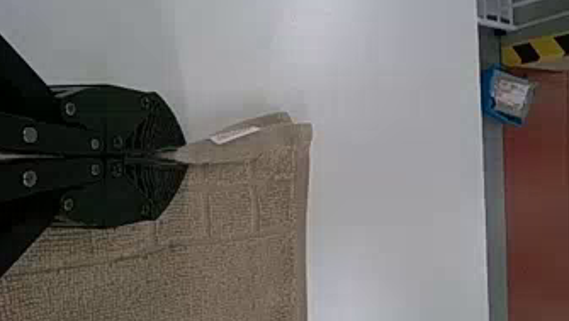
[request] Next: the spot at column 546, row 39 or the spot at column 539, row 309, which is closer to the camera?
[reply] The spot at column 546, row 39.
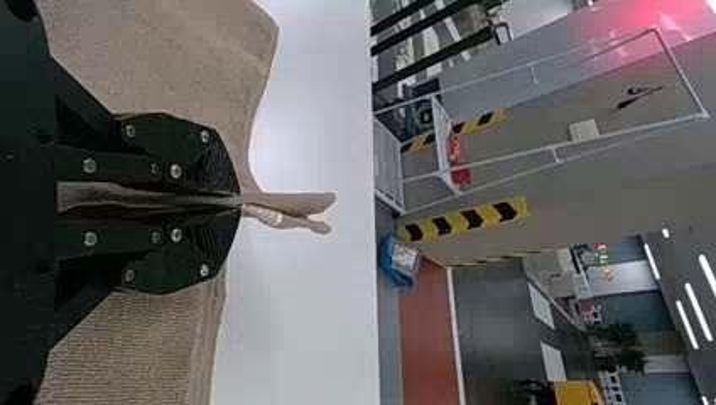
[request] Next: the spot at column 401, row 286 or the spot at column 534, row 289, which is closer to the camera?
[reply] The spot at column 401, row 286.
